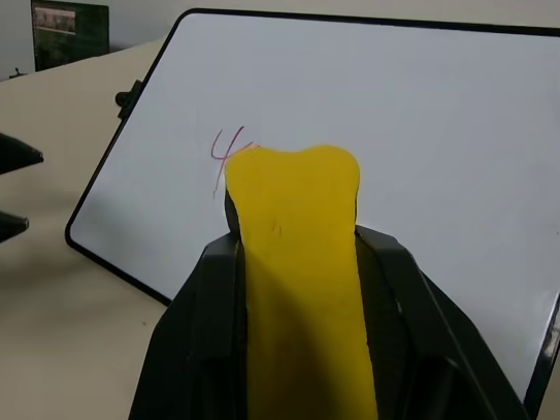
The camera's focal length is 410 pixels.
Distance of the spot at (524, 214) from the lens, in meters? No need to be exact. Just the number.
0.18
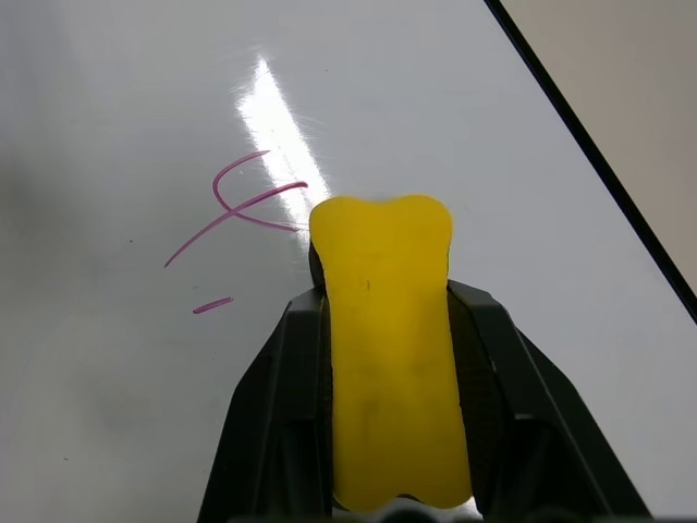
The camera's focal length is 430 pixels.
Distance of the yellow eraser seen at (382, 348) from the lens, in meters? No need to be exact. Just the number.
0.08
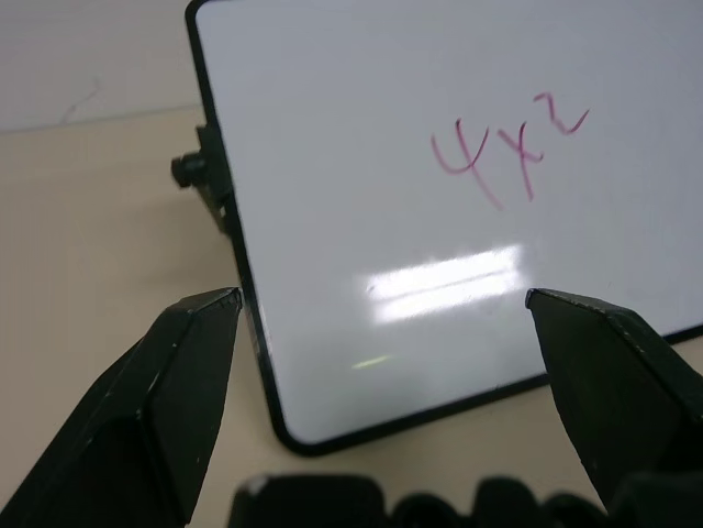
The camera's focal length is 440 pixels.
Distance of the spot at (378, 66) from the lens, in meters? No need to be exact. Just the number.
0.20
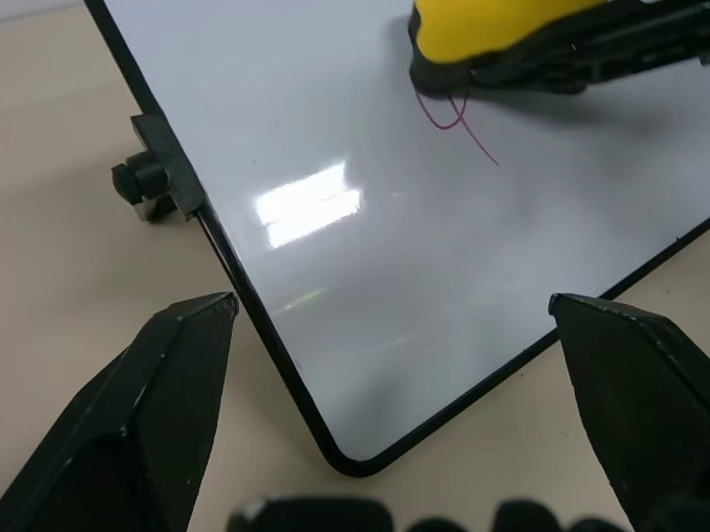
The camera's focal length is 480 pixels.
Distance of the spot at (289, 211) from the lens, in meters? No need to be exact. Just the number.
0.15
